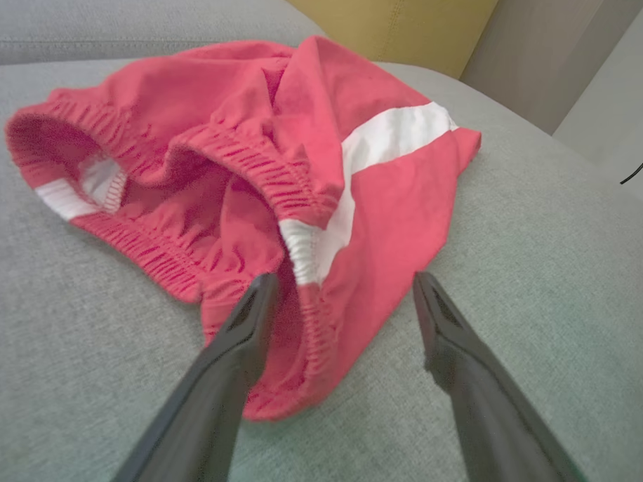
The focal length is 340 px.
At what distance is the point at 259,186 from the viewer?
124mm

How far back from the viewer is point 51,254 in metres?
0.143

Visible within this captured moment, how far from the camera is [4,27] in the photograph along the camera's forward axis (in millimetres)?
379

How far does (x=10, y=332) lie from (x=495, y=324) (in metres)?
0.216

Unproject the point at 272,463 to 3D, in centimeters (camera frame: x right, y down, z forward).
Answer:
(-1.7, 7.6, 11.3)

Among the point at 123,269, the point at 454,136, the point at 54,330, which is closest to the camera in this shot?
the point at 54,330

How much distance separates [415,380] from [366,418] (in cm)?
3.0

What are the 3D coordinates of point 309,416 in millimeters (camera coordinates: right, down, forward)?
(-5, 66, 126)

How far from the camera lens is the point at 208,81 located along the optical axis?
188 millimetres

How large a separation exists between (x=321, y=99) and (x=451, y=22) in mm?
681

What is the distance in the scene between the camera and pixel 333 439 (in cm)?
12.4

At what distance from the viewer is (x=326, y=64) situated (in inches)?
8.88

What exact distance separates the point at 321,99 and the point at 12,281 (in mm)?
150

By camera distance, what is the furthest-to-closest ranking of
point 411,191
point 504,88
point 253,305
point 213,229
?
1. point 504,88
2. point 411,191
3. point 213,229
4. point 253,305

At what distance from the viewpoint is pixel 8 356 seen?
114 millimetres

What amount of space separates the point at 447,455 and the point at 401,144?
187 mm

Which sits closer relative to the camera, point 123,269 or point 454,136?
point 123,269

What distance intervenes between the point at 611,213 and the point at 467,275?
0.262 m

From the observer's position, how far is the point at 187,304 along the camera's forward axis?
14.3 centimetres

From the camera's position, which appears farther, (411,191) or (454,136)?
(454,136)

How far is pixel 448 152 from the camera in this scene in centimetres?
25.0

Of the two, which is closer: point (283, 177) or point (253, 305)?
point (253, 305)

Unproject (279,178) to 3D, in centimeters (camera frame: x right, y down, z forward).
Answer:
(-1.5, -2.2, 12.6)
